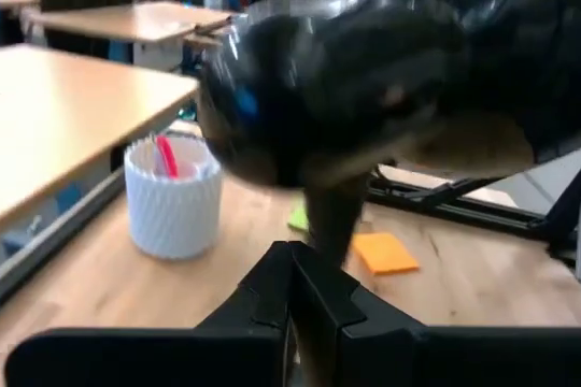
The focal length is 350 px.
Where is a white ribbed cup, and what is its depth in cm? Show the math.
Position in the image: (172, 203)
Edge pixels: (127, 196), (220, 196)
Apparent size = 220 - 127 = 93 px
True size ≈ 10.6 cm
Depth = focal length · true size / apparent size = 350 · 10.6 / 93 = 39.9 cm
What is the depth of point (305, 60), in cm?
10.0
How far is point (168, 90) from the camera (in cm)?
102.4
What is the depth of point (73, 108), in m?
0.823
